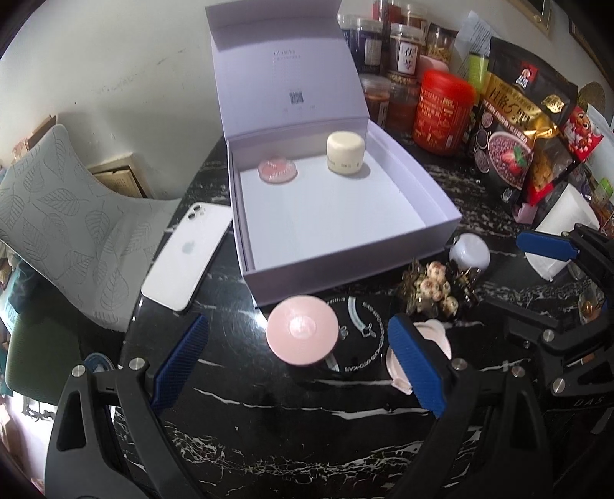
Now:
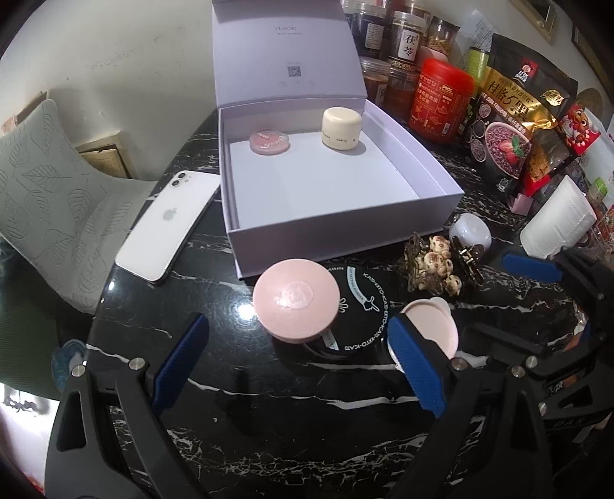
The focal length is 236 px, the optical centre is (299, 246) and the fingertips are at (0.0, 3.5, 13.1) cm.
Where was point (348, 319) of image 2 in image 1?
[347, 345]
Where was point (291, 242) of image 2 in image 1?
[299, 277]
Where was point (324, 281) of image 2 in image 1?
[325, 315]
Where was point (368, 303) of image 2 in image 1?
[366, 330]
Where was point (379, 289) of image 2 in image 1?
[376, 317]
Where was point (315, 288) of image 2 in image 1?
[318, 322]
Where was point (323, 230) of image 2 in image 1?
[329, 265]
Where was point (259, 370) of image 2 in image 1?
[274, 386]
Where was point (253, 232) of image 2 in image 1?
[265, 272]
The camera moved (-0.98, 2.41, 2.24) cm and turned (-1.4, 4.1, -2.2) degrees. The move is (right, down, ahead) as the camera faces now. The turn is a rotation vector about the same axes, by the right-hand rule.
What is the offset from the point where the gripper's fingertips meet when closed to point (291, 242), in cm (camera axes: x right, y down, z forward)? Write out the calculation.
Match in image 1: (299, 277)
Lens distortion: small
With the camera's turn undone = (299, 277) rotated by (1.4, -4.1, 2.2) degrees = (281, 271)
Disparity in y = 271 − 242 = 29 px
Pixels from centre = 271 − 246 = 25 px
Depth = (focal length × move down − pixels from centre × move ahead) / disparity = (236 × 2.41 − 25 × 2.24) / 29 = (568.76 − 56) / 29 = 512.76 / 29 = 17.7 cm
Right of the camera = (x − centre x) × depth / focal length = (291 − 299) × 17.7 / 236 = -0.6 cm
Down from the camera = (y − centre y) × depth / focal length = (242 − 246) × 17.7 / 236 = -0.3 cm
Offset = (right, down, depth) − fingertips = (-0.6, -0.3, 17.7) − (0.0, 3.5, 13.1) = (-0.6, -3.8, 4.6) cm
If I closed now, would that point be between the fingertips? no
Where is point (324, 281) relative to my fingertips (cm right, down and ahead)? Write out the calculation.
Match in image 1: (325, 315)
Lens distortion: too large to triangulate
Depth ≈ 13.7 cm
Right of the camera = (x − centre x) × depth / focal length = (324 − 299) × 13.7 / 236 = 1.5 cm
Down from the camera = (y − centre y) × depth / focal length = (281 − 246) × 13.7 / 236 = 2.0 cm
Offset = (right, down, depth) − fingertips = (1.5, 2.0, 13.7) − (0.0, 3.5, 13.1) = (1.5, -1.5, 0.6) cm
If I closed now, would that point be between the fingertips? maybe
